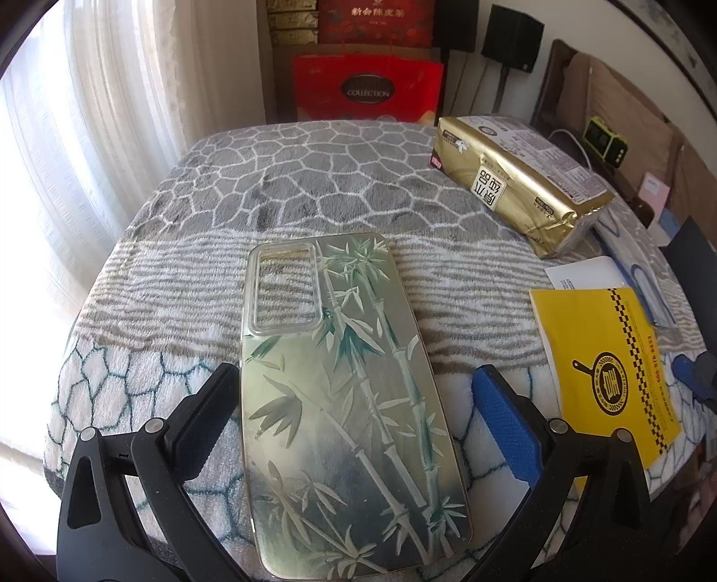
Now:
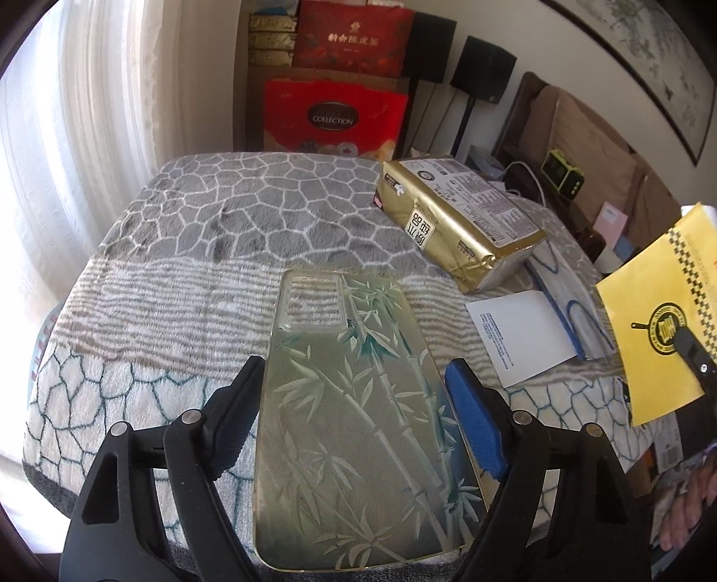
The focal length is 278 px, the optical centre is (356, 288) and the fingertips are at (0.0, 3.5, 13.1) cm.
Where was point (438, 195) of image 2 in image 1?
[505, 150]
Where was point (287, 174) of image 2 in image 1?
[332, 140]
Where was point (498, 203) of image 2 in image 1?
[563, 161]
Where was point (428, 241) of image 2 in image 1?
[499, 200]
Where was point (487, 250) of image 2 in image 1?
[567, 207]
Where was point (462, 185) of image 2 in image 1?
[525, 141]
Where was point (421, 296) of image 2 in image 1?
[498, 262]
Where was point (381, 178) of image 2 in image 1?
[438, 137]
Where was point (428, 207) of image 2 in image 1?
[496, 163]
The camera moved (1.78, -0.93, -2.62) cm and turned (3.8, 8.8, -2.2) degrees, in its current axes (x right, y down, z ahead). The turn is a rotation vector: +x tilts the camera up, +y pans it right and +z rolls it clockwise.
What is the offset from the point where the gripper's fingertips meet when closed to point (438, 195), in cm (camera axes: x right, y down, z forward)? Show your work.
Same point in image 1: (505, 150)
Lens distortion: too large to triangulate
Estimated depth ≈ 20.2 cm
Right of the camera ≈ 6.4 cm
Down from the camera ≈ -7.3 cm
From the fingertips = (right, down, depth) - fingertips = (6.4, -7.3, 20.2) - (0.0, 3.5, 13.1) = (6.4, -10.8, 7.1) cm
Between the fingers? no
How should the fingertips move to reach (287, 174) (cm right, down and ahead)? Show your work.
Same point in image 1: (332, 140)
Lens distortion: too large to triangulate
Estimated depth ≈ 27.8 cm
Right of the camera ≈ -7.4 cm
Down from the camera ≈ -12.4 cm
From the fingertips = (right, down, depth) - fingertips = (-7.4, -12.4, 27.8) - (0.0, 3.5, 13.1) = (-7.4, -15.9, 14.7) cm
Between the fingers? no
